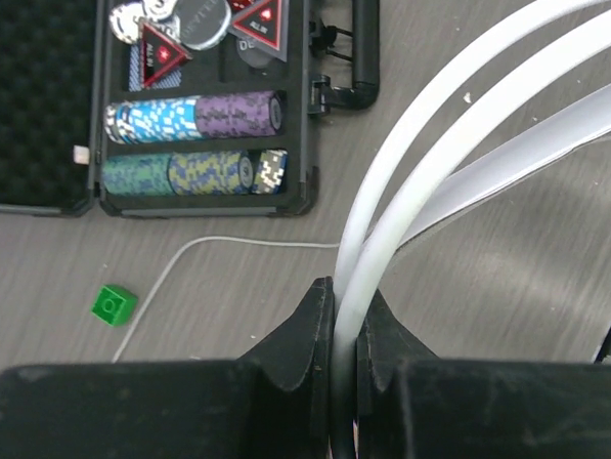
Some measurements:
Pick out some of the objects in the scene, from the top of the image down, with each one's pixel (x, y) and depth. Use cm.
white poker chip: [125, 19], 42.7 cm
red triangular plaque: [160, 54], 41.3 cm
poker chip stack: [253, 114], 37.9 cm
poker chip stack: [209, 173], 38.4 cm
poker chip stack: [269, 174], 37.7 cm
poker chip stack: [146, 175], 39.7 cm
green cube: [114, 304], 44.8 cm

